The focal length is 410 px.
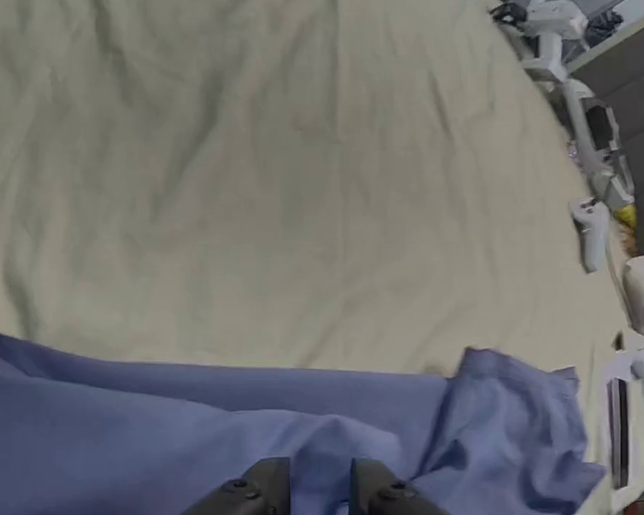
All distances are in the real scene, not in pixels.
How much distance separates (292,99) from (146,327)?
0.189 metres

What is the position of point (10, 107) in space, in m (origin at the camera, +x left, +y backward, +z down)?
(0.159, -0.164, -0.080)

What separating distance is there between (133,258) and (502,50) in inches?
29.87

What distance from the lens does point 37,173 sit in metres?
0.165

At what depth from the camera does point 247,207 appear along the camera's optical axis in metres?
0.228

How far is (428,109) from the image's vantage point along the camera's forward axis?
391mm

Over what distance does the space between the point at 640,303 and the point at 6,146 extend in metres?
0.898

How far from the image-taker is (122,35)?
0.711 feet

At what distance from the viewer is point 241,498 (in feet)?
0.255

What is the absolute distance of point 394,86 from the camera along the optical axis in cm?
36.9

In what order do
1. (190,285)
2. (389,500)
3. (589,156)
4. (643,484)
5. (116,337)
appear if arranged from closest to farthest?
(389,500)
(116,337)
(190,285)
(643,484)
(589,156)

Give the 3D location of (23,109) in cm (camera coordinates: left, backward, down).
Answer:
(15.3, -16.9, -8.0)

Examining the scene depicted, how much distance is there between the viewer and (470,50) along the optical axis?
55.2 cm

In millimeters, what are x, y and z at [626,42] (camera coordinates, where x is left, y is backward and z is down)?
(-861, -867, -638)

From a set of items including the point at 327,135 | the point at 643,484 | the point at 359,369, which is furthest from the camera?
the point at 643,484

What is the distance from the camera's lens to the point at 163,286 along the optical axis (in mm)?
185

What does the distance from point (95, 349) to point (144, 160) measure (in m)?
0.100

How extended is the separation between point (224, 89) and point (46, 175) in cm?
12.6

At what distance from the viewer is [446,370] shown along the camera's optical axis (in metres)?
0.278

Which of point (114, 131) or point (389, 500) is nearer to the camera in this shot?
point (389, 500)

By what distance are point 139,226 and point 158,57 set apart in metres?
0.119

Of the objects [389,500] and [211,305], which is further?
[211,305]

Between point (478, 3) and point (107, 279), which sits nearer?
point (107, 279)
